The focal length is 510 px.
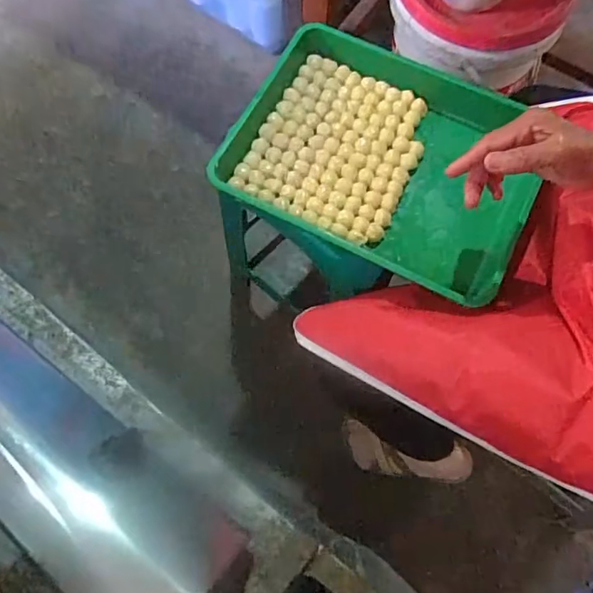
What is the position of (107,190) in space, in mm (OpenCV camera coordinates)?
(-408, -232, 1137)

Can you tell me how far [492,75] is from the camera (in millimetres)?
852

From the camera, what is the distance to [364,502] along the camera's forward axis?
3.127 ft

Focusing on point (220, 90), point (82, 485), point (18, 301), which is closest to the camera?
point (82, 485)

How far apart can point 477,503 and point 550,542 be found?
13.5 centimetres

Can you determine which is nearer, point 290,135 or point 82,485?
point 82,485

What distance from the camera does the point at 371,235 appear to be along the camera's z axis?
593 millimetres

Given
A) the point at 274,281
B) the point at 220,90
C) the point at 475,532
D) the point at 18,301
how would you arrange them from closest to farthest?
the point at 18,301 → the point at 475,532 → the point at 274,281 → the point at 220,90

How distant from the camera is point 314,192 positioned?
0.61m

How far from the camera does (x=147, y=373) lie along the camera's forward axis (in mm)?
1046

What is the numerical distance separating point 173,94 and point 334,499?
962 millimetres

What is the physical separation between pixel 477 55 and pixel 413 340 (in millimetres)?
561

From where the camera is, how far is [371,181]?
24.16 inches

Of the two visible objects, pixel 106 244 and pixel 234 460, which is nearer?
pixel 234 460

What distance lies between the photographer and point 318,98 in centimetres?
65.5

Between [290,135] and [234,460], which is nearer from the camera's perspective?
[290,135]

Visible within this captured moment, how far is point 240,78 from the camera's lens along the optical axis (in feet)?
4.03

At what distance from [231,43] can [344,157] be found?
2.554 feet

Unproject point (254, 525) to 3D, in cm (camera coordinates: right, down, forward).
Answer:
(-4.1, 23.4, 52.2)

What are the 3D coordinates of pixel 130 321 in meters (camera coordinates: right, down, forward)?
(-0.341, 0.052, 1.079)

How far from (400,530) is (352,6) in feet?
3.47

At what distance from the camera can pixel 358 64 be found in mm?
654

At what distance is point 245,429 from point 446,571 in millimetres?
449
